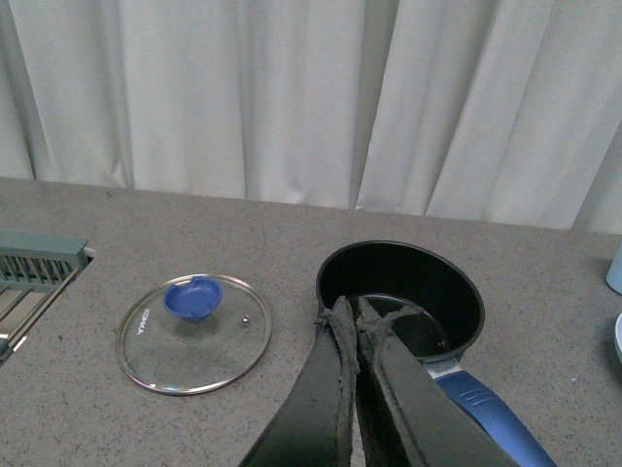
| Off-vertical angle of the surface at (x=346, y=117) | 3 degrees |
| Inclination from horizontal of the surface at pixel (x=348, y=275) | 85 degrees |
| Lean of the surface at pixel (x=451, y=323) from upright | 6 degrees |
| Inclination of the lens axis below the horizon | 34 degrees |
